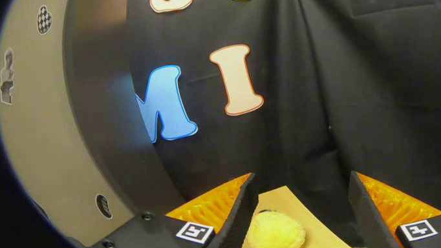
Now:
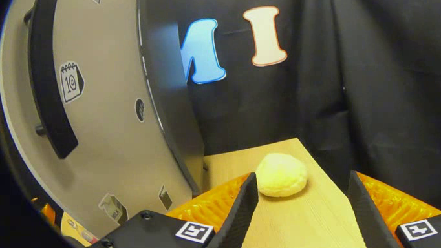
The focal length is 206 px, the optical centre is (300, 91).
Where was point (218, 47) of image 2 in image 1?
[184, 98]
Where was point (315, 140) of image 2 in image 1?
[306, 182]
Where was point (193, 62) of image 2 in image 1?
[159, 117]
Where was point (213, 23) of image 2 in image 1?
[176, 70]
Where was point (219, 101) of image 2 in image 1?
[194, 156]
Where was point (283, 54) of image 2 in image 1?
[259, 99]
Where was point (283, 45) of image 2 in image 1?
[258, 89]
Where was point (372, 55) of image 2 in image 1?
[359, 92]
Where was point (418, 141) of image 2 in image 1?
[417, 176]
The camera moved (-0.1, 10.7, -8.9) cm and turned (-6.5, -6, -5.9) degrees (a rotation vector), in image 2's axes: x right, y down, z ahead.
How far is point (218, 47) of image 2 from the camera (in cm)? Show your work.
In image 1: (184, 98)
Lens distortion: too large to triangulate
Estimated depth ≈ 74.6 cm
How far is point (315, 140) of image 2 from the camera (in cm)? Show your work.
In image 1: (306, 182)
Lens distortion: too large to triangulate
Estimated depth ≈ 100.6 cm
